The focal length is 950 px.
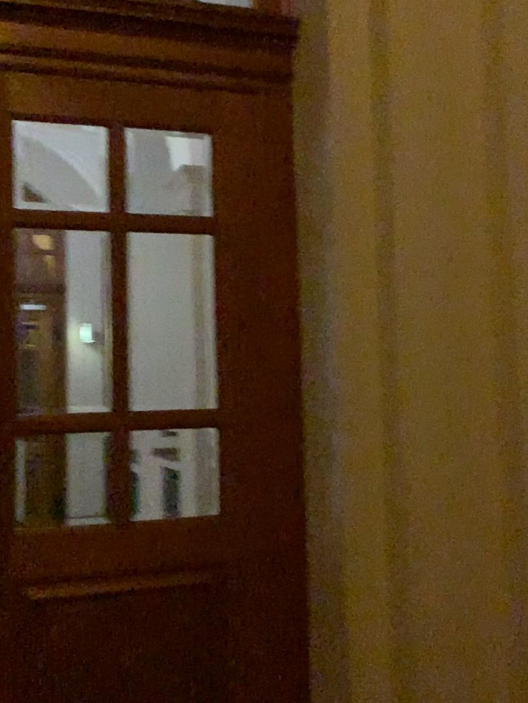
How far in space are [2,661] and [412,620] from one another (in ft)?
4.32

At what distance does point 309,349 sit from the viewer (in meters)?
3.34

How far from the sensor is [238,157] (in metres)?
3.44

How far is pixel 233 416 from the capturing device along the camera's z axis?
3.39 metres

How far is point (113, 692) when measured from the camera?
3.24 metres

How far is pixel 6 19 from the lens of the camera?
316 centimetres

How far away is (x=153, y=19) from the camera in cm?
330

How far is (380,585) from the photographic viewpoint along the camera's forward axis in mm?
3065

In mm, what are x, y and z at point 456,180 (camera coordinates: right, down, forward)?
(635, -565, 3088)

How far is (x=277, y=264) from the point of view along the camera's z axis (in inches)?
134

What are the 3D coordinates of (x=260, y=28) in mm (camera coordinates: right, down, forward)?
(-13, -1173, 3402)

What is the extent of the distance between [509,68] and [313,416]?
134 cm

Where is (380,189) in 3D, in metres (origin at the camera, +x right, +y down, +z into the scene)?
(0.39, -0.54, 3.14)

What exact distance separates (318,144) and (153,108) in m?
0.61

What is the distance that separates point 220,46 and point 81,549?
1.82 metres

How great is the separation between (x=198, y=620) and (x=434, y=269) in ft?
4.78

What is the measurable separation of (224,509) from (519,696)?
1141 millimetres

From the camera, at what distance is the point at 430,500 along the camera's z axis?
305 cm
